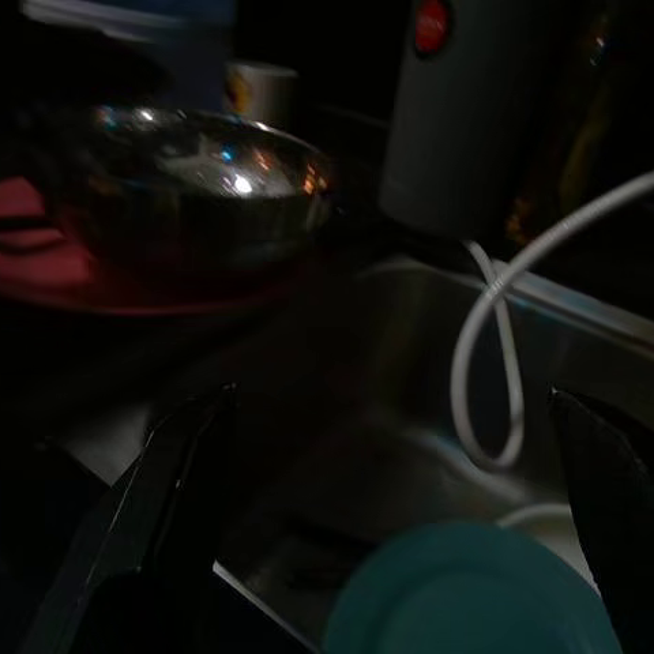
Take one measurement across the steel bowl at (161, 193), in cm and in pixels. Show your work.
Real span ≈ 13.2 cm
Opposite edges: (52, 183), (328, 209)
Apparent span = √((328 - 52)² + (209 - 183)²) = 277 px
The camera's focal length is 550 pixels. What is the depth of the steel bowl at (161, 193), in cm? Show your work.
Depth = focal length · real span / apparent span = 550 · 13.2 / 277 = 26.2 cm
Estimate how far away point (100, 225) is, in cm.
25.2
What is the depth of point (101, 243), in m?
0.26
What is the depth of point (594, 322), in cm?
44.9
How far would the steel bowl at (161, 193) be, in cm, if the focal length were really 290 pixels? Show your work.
Depth = focal length · real span / apparent span = 290 · 13.2 / 277 = 13.8 cm
